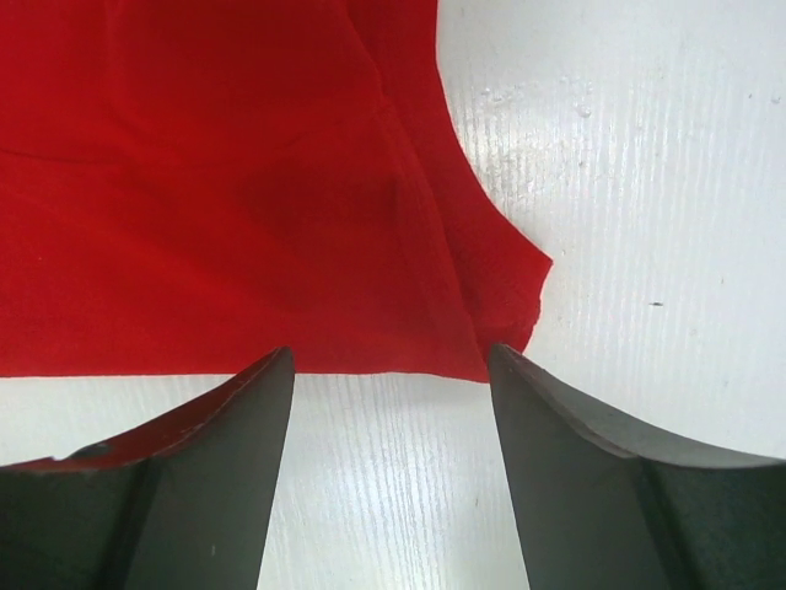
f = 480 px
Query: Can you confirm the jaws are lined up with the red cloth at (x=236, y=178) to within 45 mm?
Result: no
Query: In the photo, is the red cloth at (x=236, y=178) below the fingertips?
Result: no
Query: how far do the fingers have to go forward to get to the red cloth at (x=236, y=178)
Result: about 5.0 cm
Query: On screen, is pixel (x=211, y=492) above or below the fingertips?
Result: below
